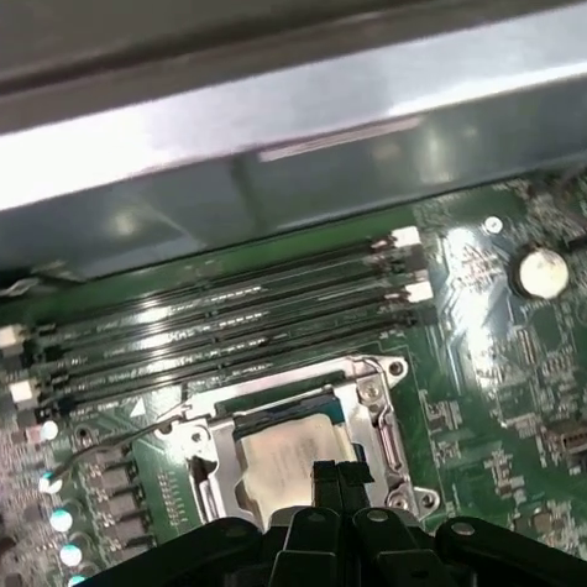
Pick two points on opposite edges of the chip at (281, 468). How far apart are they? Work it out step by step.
Physical span ≈ 4.1 cm
Opposite edges: (244, 487), (341, 438)
Span in pixels = sqrt((341 - 244)^2 + (487 - 438)^2) = 109 px
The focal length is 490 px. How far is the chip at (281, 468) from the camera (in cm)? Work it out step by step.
Distance = focal length * physical span / span in pixels = 490 * 4.1 / 109 = 18.4 cm
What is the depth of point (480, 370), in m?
0.199
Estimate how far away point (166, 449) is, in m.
0.192
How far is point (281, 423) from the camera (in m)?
0.187
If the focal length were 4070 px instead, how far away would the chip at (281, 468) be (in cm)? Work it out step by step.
Distance = focal length * physical span / span in pixels = 4070 * 4.1 / 109 = 153.1 cm
